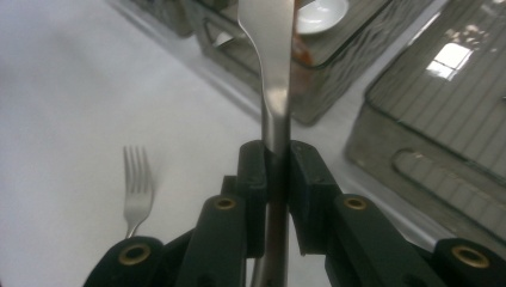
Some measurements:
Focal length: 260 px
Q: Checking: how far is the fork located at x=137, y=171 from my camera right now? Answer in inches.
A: 9.0 inches
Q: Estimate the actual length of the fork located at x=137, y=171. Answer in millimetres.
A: 71 millimetres
